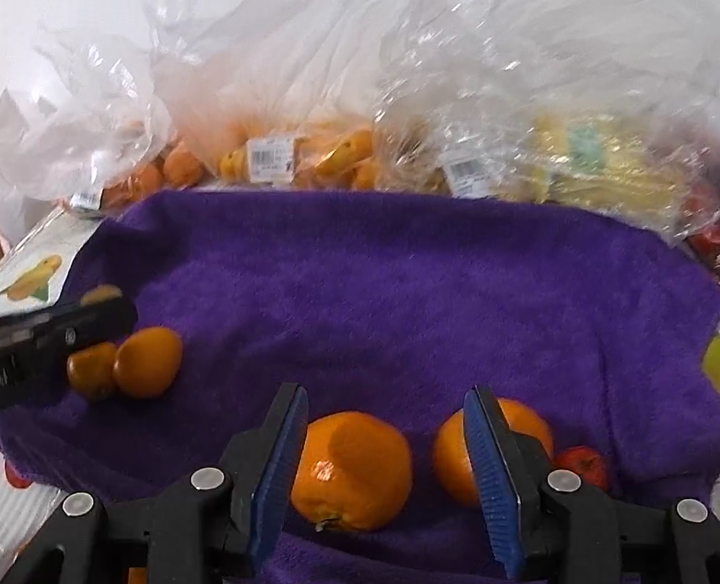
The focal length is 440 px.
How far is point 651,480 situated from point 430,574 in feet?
0.279

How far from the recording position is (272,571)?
121 mm

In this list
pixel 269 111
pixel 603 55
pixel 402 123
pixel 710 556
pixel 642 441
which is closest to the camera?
pixel 710 556

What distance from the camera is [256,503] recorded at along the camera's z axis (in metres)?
0.072

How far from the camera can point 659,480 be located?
11.8 centimetres

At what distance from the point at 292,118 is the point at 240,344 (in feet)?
0.580

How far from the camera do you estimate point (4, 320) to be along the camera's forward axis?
0.156m

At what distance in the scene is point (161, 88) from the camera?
0.779ft

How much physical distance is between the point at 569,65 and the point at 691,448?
176 millimetres

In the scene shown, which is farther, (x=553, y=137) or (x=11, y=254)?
(x=11, y=254)

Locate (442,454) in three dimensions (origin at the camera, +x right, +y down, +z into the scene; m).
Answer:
(0.028, 0.057, 0.146)

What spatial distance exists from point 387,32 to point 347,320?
0.578 feet

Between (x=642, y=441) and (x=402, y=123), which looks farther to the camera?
(x=402, y=123)

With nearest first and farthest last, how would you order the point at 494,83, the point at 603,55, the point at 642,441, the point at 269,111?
the point at 642,441 → the point at 603,55 → the point at 494,83 → the point at 269,111

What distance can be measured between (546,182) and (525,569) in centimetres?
22.2

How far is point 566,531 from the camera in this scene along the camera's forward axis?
6.1 cm

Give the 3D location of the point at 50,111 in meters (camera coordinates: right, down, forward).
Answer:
(-0.485, -0.274, 0.522)

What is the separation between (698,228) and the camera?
0.182 m

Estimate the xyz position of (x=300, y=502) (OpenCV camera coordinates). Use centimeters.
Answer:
(-2.0, 7.0, 13.4)

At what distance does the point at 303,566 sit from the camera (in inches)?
4.46

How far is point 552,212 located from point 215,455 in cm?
21.5

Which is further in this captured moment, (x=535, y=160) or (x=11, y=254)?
(x=11, y=254)

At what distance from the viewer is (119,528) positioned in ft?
0.213
